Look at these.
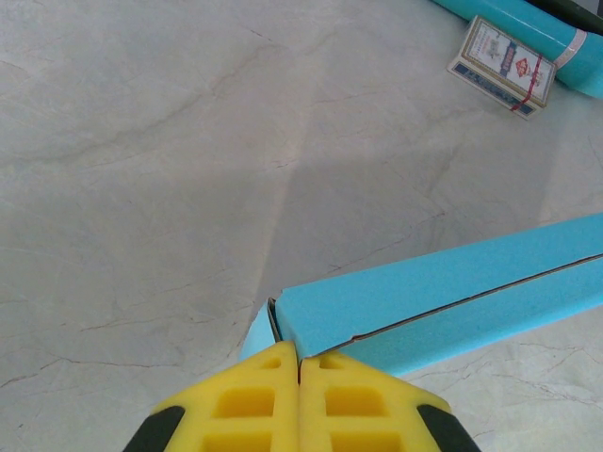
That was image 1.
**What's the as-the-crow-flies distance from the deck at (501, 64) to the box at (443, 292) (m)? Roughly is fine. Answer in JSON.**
{"estimate_m": 0.29}

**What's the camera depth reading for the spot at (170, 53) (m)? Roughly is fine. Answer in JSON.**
{"estimate_m": 0.26}

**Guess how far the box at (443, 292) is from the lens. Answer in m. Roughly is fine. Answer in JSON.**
{"estimate_m": 0.11}

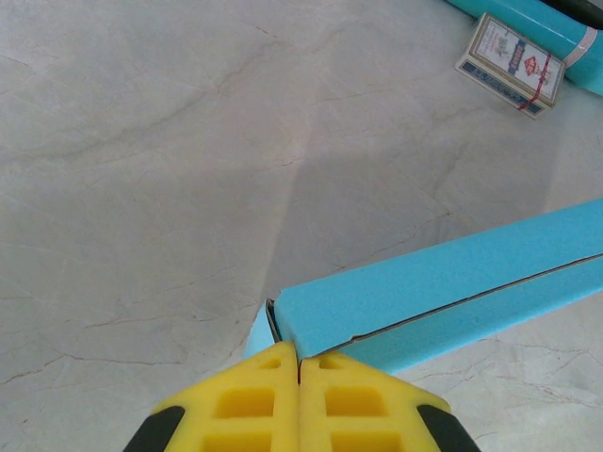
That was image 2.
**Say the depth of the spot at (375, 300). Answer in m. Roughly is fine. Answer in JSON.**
{"estimate_m": 0.10}

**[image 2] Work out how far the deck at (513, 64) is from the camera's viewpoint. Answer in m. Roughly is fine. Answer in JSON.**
{"estimate_m": 0.32}

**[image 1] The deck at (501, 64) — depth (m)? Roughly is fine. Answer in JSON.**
{"estimate_m": 0.32}

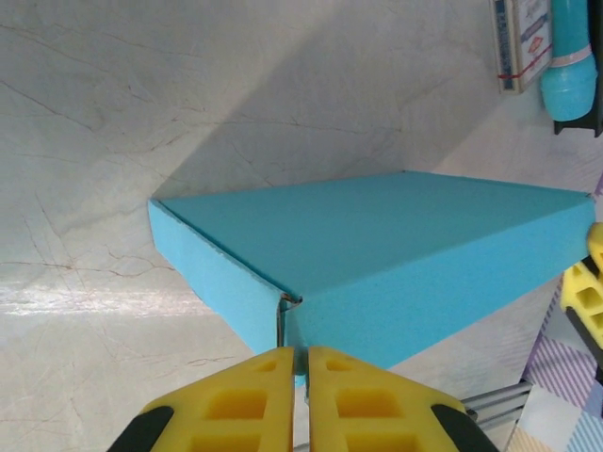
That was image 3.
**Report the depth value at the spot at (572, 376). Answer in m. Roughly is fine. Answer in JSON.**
{"estimate_m": 0.62}

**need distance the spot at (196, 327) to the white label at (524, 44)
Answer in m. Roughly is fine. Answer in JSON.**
{"estimate_m": 0.33}

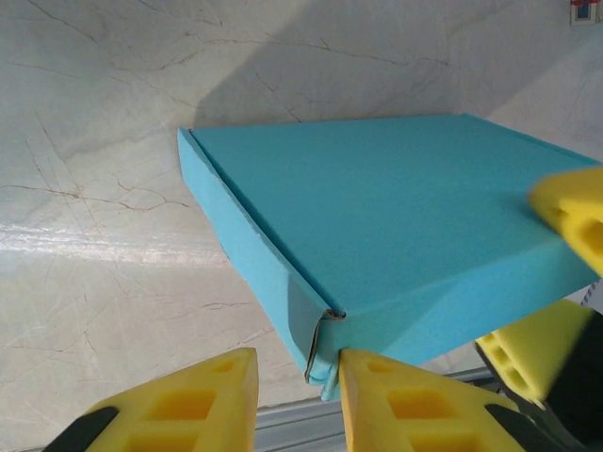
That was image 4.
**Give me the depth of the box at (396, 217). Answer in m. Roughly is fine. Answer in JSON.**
{"estimate_m": 0.12}

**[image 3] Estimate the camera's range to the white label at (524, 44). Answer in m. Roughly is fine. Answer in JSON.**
{"estimate_m": 0.30}

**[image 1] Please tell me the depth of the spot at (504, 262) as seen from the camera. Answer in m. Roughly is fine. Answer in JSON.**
{"estimate_m": 0.13}

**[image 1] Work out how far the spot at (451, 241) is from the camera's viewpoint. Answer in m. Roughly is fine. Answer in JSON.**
{"estimate_m": 0.27}

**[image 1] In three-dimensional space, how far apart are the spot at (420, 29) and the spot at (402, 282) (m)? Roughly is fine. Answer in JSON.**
{"estimate_m": 0.30}

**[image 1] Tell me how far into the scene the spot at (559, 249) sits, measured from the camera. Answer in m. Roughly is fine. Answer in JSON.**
{"estimate_m": 0.13}

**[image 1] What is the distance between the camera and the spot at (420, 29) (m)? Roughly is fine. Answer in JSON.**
{"estimate_m": 0.33}

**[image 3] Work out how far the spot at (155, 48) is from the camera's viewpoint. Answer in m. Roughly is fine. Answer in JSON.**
{"estimate_m": 0.17}

